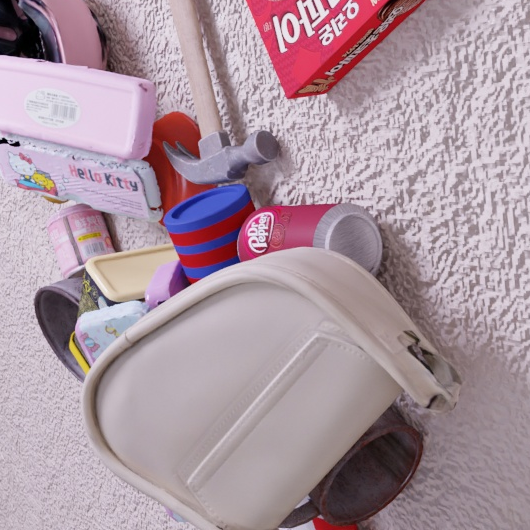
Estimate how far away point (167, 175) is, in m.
0.874
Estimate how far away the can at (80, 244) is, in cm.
106.6
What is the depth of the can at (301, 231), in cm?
69.0
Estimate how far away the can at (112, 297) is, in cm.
87.1
